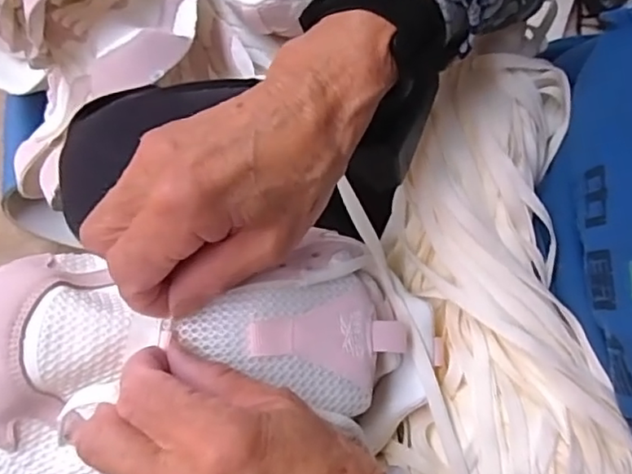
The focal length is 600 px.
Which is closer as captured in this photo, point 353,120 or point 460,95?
point 353,120

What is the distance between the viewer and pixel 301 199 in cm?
23.8

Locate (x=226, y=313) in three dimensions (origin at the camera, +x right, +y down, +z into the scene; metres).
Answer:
(-0.041, 0.034, 0.273)

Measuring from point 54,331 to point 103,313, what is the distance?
20mm

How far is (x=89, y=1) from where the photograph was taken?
0.493 metres

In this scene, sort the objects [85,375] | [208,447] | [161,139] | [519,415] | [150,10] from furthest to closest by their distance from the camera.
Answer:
1. [150,10]
2. [519,415]
3. [85,375]
4. [161,139]
5. [208,447]

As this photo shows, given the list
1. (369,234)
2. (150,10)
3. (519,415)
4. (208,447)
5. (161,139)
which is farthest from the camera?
(150,10)

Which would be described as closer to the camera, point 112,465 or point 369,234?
point 112,465

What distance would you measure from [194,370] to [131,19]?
0.335 metres

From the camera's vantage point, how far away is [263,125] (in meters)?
0.232

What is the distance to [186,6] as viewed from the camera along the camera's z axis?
0.498 metres

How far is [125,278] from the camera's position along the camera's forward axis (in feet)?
0.772

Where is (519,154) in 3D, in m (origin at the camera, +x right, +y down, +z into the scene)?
(0.112, -0.046, 0.327)

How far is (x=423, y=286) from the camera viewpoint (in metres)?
0.347

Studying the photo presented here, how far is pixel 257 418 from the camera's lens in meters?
0.217

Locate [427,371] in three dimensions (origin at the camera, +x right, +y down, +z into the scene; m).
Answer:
(0.059, 0.071, 0.316)

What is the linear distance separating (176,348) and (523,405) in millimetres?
178

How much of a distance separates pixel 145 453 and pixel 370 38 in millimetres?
180

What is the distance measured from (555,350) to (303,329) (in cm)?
13.2

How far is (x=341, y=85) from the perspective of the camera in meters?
0.242

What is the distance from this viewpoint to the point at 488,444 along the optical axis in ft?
0.982

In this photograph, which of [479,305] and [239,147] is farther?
[479,305]

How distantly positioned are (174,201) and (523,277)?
0.194 m
